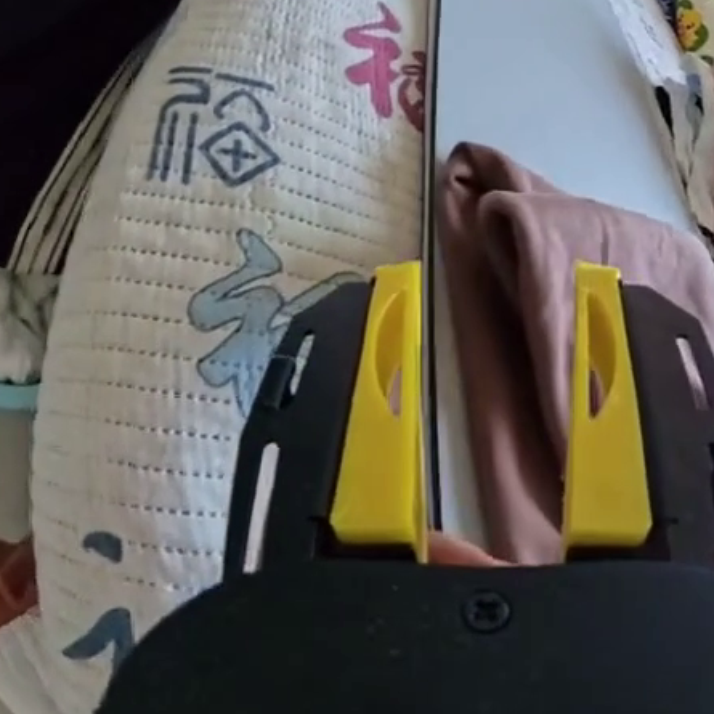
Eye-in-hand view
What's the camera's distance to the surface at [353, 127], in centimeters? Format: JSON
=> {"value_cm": 23.7}
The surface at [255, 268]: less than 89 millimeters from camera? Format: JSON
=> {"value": false}
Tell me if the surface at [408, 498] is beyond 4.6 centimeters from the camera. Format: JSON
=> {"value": true}
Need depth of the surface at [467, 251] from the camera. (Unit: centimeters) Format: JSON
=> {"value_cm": 23.5}
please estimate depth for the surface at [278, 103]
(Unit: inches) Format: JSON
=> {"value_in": 8.5}
